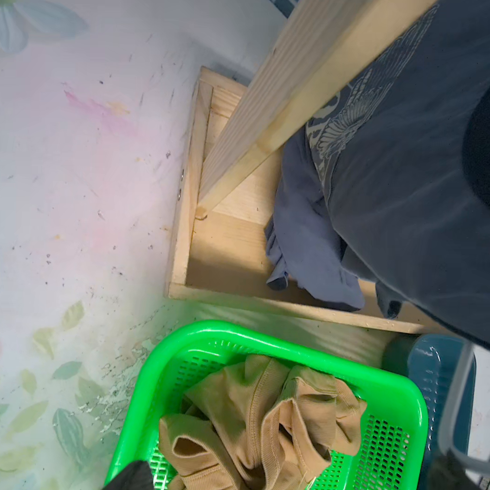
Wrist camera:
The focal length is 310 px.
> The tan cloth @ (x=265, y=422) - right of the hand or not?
no
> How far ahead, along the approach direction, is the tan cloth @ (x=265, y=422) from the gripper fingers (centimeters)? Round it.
16
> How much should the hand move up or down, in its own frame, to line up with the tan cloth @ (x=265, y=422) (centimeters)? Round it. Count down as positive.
17
